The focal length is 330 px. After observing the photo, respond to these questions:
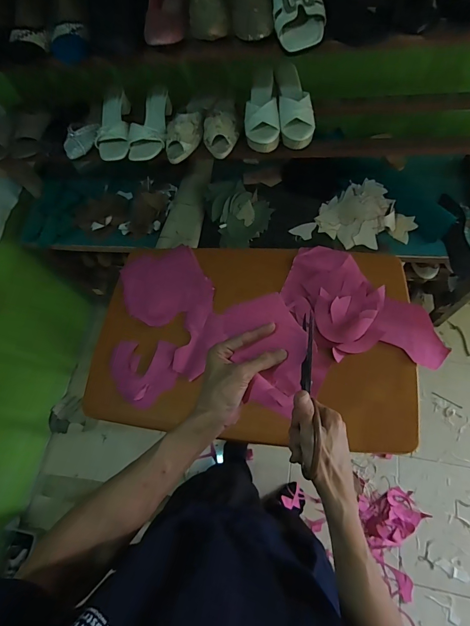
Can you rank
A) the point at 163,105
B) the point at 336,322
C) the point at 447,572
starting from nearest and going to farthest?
the point at 336,322 < the point at 163,105 < the point at 447,572

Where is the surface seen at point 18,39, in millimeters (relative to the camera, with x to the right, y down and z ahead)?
(-415, -524, 641)

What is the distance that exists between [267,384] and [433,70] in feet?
3.451

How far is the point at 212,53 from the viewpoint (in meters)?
0.645

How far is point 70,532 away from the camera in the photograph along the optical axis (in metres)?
0.354

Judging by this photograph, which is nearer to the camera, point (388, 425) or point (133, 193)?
point (388, 425)

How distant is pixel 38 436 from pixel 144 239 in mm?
997

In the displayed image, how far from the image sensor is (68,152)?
871 mm

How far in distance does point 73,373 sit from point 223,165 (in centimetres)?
114.5

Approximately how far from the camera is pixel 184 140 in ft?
2.692

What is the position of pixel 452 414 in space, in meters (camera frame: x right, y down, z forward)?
(0.843, 0.394, 1.299)

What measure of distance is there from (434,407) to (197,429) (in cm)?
125.6

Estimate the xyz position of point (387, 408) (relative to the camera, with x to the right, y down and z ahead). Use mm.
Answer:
(313, 197, 689)

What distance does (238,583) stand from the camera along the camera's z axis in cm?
31.9

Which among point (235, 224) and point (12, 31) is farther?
point (235, 224)

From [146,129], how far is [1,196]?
605 millimetres

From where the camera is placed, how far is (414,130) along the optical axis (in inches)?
40.89

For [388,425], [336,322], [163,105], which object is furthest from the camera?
[163,105]

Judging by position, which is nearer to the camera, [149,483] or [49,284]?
[149,483]

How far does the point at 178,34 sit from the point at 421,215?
2.410 feet

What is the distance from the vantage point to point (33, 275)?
121.3 centimetres

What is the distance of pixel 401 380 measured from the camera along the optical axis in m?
0.706

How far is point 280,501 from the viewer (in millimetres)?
1246
